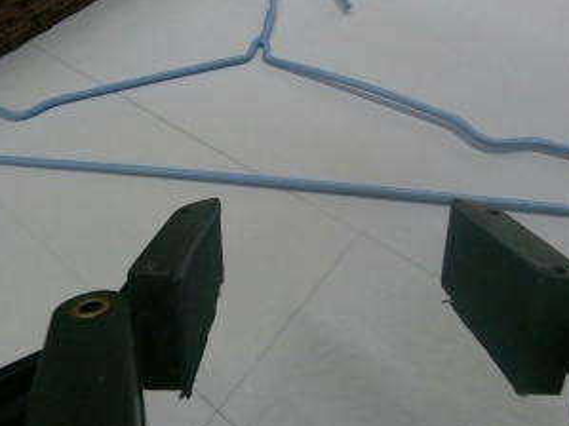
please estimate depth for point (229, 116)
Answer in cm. Depth: 23.6 cm.
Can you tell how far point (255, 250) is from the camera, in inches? Its depth is about 7.3 in.
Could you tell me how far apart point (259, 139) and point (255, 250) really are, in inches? Just about 2.7 in.
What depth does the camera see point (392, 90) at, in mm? 234 mm or so.
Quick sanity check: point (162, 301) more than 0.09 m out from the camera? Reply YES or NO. NO.
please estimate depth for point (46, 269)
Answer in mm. I'd estimate 191 mm.
